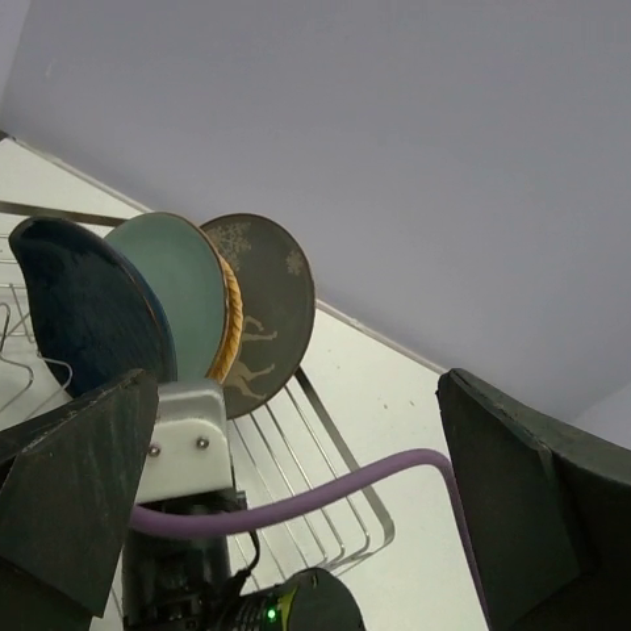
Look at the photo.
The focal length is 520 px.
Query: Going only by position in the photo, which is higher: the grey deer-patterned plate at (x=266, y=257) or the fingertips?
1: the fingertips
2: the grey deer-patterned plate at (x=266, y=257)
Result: 2
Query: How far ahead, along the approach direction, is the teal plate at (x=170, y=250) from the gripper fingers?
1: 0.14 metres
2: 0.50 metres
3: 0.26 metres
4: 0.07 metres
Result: 3
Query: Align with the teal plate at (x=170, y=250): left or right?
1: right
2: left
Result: 2
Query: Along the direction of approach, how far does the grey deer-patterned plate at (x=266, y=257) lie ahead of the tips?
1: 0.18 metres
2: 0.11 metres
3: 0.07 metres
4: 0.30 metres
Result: 4
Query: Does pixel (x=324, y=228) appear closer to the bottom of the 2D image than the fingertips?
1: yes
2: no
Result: 2
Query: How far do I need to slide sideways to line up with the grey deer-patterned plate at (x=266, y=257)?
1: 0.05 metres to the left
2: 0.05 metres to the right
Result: 1
